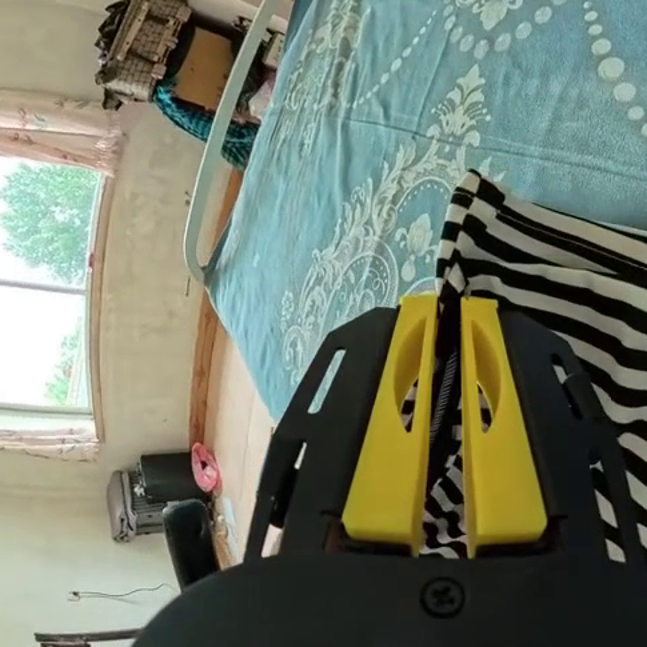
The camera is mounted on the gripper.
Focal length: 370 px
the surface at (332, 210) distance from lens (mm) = 481
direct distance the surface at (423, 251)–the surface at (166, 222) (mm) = 3059
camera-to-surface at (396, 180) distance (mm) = 367
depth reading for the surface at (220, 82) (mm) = 1973
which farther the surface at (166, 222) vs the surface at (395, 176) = surface at (166, 222)
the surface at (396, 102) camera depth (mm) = 379
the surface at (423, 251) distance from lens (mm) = 328
